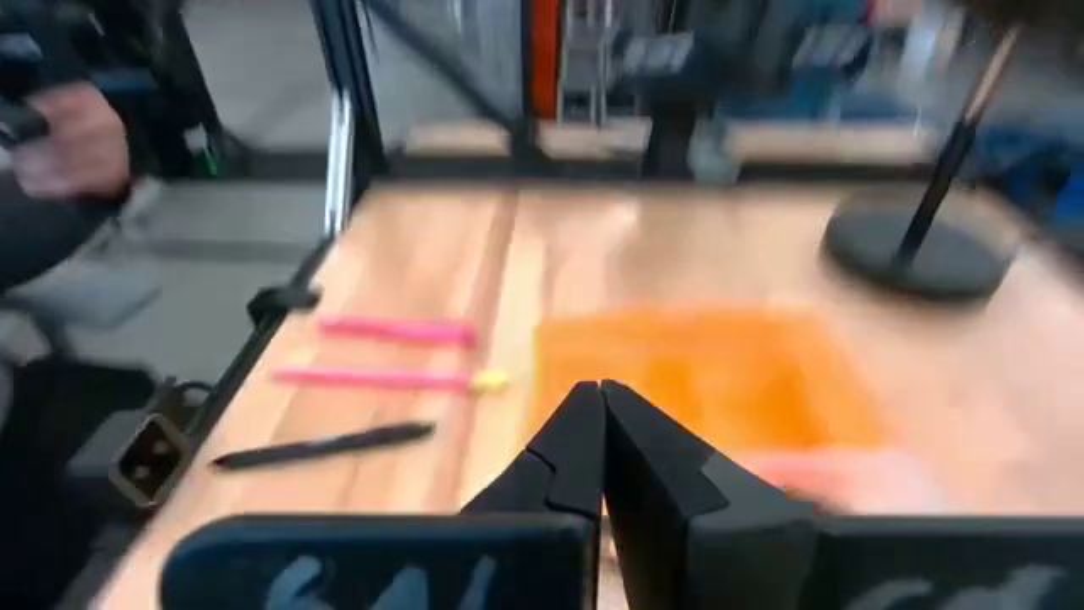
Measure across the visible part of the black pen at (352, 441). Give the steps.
True size: about 14.2 cm
Edge pixels: (214, 464), (435, 428)
Apparent size = sqrt((435 - 214)^2 + (464 - 428)^2) = 224 px
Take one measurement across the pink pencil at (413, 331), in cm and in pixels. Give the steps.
True size: about 13.2 cm
Edge pixels: (320, 325), (474, 335)
Apparent size = sqrt((474 - 320)^2 + (335 - 325)^2) = 154 px
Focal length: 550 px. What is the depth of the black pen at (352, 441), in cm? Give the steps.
Distance from the camera = focal length * true size / apparent size = 550 * 14.2 / 224 = 34.9 cm
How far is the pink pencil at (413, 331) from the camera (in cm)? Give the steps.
Distance from the camera = focal length * true size / apparent size = 550 * 13.2 / 154 = 47.1 cm
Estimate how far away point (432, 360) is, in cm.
43.0
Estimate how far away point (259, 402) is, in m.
0.40
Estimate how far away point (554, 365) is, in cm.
41.7
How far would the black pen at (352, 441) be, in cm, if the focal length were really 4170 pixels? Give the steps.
Distance from the camera = focal length * true size / apparent size = 4170 * 14.2 / 224 = 264.3 cm
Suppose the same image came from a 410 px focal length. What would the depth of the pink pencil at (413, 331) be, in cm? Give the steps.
Distance from the camera = focal length * true size / apparent size = 410 * 13.2 / 154 = 35.1 cm
